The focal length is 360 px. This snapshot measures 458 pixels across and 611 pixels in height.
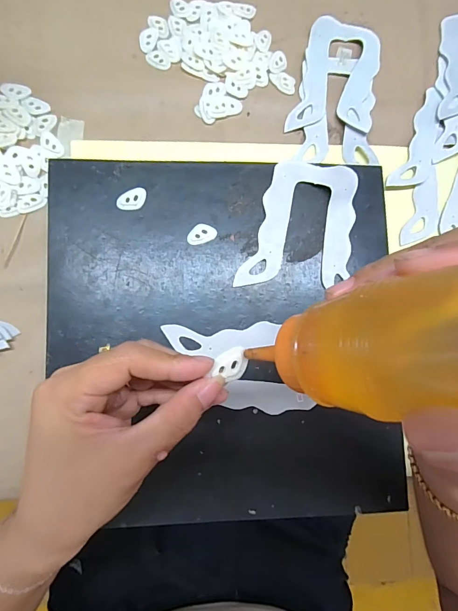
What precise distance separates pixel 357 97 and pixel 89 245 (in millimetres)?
296

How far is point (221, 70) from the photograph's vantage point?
1.133ft

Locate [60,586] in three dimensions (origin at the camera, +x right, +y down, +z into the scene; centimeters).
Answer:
(-17.4, 29.1, 36.9)

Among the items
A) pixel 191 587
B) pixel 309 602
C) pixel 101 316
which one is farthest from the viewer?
pixel 309 602

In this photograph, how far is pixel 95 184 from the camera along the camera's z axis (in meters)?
0.310

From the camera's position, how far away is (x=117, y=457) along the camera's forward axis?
16.4cm

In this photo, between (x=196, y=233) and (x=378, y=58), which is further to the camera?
(x=378, y=58)

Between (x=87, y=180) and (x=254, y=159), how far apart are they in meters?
0.148

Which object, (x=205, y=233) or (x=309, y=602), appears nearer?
(x=205, y=233)

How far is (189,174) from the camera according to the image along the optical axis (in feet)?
1.039

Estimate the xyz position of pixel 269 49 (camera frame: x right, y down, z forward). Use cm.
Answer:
(4.0, -25.6, 35.7)

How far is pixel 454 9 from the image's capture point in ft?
1.234

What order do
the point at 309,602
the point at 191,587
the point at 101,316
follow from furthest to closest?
the point at 309,602, the point at 191,587, the point at 101,316

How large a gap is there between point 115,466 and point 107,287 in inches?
6.79

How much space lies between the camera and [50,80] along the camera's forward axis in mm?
341

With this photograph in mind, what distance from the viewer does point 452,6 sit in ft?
1.231

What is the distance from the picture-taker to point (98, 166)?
31.1cm

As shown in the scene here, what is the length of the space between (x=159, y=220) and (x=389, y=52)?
30.1cm

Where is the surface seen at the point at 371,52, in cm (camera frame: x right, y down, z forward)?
(14.3, -25.5, 36.1)

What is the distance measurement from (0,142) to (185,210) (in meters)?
0.181

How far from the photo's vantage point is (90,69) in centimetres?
34.6

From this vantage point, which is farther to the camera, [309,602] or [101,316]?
[309,602]

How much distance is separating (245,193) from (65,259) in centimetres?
16.6
